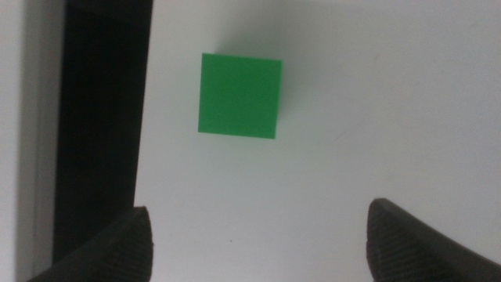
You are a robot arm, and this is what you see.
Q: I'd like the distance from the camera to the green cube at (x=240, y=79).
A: 0.203 m
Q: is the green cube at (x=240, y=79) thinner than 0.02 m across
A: no
